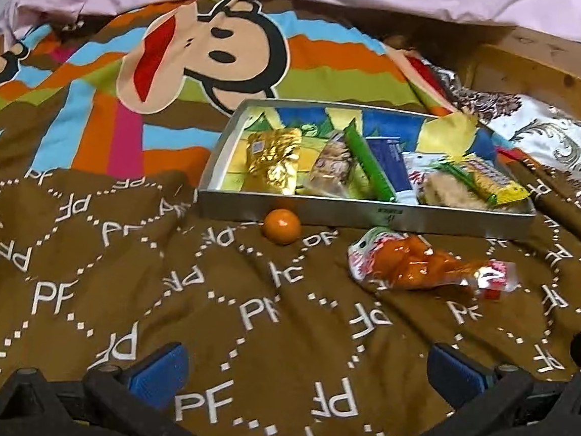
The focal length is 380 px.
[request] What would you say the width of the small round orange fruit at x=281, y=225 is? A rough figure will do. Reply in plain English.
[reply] Edge to edge, the small round orange fruit at x=281, y=225 spans 3 cm.
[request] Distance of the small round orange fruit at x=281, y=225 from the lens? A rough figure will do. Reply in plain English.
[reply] The small round orange fruit at x=281, y=225 sits 33 cm from the camera.
